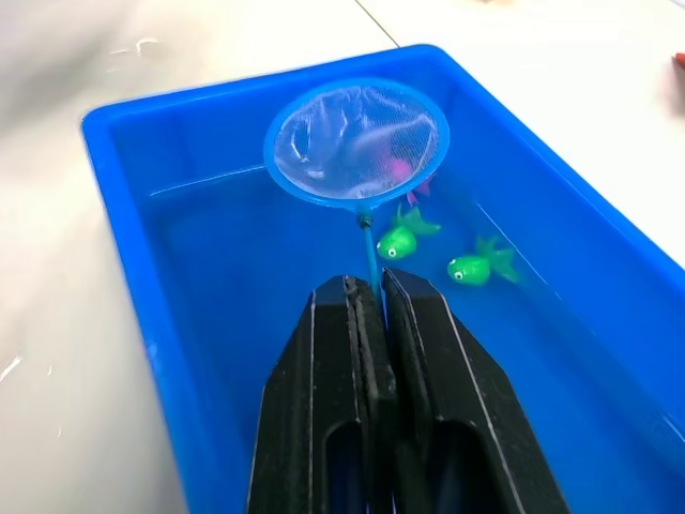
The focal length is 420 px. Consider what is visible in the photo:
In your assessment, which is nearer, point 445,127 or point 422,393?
point 422,393

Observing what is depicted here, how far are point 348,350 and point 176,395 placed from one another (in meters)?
0.079

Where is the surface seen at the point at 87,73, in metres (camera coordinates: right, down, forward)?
(-0.209, -0.146, 0.337)

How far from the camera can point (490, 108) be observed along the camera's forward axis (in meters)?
0.209

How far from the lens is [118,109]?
19.0 centimetres

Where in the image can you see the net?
[356, 140]

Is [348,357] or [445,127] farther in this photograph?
[445,127]

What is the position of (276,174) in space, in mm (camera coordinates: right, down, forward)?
(-26, -31, 165)

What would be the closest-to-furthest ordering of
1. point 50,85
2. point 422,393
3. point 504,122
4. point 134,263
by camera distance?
point 422,393
point 134,263
point 504,122
point 50,85

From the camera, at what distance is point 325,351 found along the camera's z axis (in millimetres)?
64

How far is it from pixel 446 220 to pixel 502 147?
0.049 metres

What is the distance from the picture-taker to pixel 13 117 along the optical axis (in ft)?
0.988

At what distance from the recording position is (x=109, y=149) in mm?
179

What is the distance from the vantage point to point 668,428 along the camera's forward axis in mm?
170

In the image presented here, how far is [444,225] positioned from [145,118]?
161 mm

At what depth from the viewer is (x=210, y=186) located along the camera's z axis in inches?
9.13

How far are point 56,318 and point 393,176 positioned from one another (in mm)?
183

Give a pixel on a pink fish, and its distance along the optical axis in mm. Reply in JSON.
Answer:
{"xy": [401, 169], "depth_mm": 164}

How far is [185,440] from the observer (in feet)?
0.373
